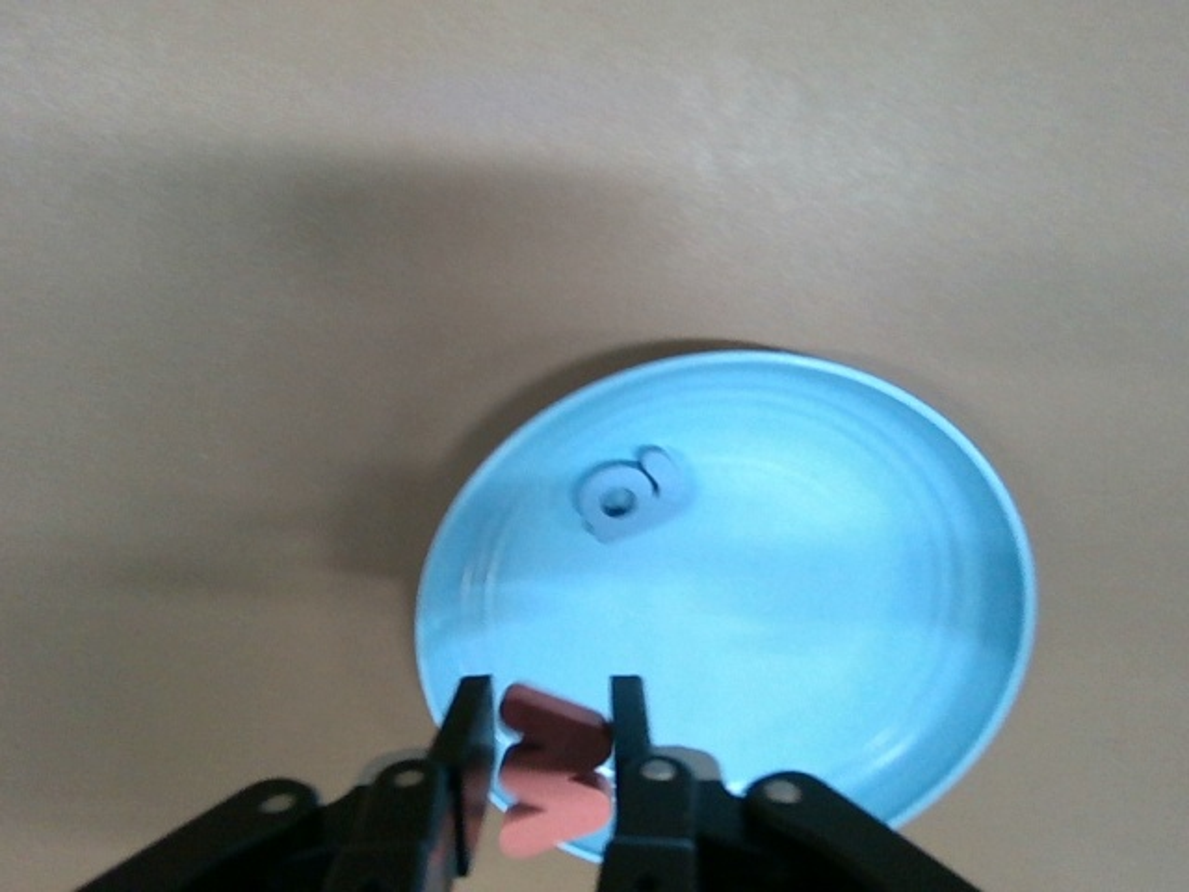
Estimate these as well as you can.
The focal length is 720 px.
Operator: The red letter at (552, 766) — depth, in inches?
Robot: 5.7 inches
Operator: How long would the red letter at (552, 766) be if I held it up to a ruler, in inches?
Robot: 1.3 inches
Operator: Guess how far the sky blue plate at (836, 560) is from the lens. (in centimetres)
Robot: 24.0 centimetres
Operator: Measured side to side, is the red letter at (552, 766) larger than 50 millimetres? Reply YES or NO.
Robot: NO
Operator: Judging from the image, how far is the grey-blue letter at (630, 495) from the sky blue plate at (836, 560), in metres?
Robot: 0.074 metres
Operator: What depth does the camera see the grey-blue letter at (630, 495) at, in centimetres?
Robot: 22.8 centimetres
